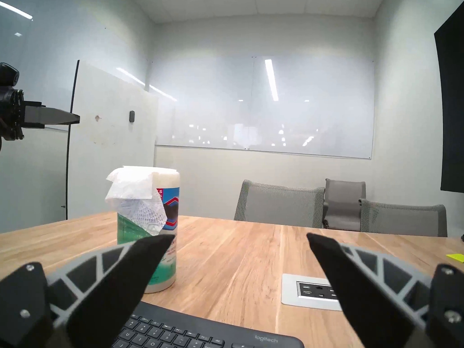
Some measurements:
Question: What's the actual width across the wipe @ (132, 196) (inches)? Digits only.
Answer: 3.0

